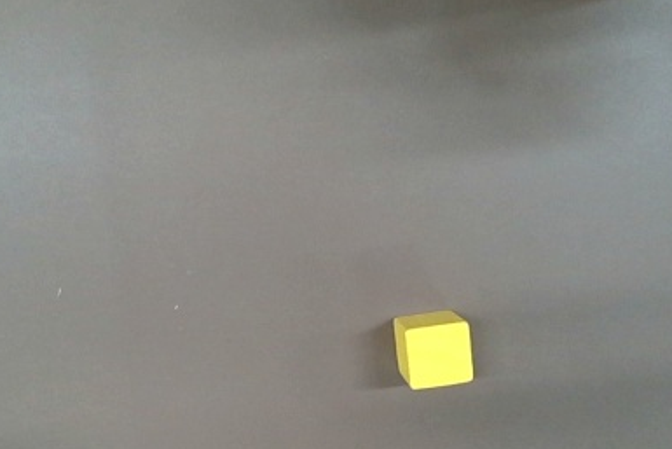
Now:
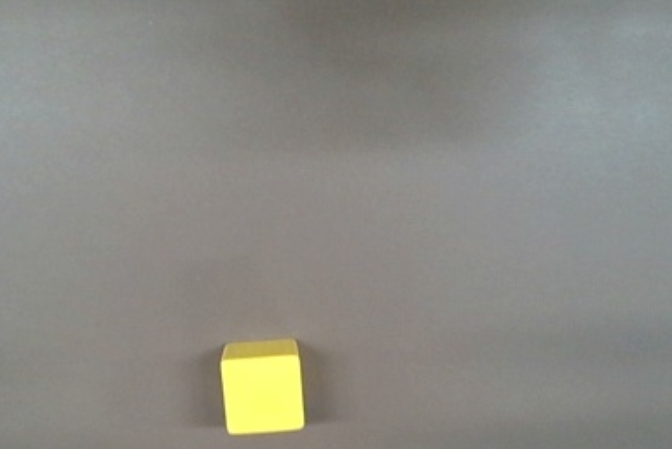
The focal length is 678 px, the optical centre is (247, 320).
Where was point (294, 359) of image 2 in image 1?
[464, 324]
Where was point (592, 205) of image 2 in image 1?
out of view
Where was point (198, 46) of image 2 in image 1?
[366, 73]
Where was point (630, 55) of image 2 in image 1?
out of view
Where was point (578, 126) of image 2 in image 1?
out of view
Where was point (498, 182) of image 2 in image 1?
[615, 170]
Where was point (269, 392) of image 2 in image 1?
[446, 352]
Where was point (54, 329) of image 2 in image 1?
[249, 315]
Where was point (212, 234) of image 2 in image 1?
[380, 228]
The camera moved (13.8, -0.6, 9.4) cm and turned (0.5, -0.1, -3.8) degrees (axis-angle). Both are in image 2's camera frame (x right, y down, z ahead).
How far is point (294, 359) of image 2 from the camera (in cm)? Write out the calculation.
In image 1: (464, 324)
Lens distortion: small
Corrected for the turn = (464, 324) rotated by (-0.5, 0.1, 3.8) degrees = (464, 344)
Disparity in x = 464 - 294 = 170 px
Pixels from centre = 464 - 247 = 217 px
Depth = (focal length · move right - pixels from centre · move ahead) / disparity = (678 · 13.8 - 217 · 9.4) / 170 = (9356.4 - 2039.8) / 170 = 7316.6 / 170 = 43.0 cm
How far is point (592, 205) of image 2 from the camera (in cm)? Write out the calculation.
In image 1: out of view, so can't triangulate
Depth by eye ≈ 44.4 cm
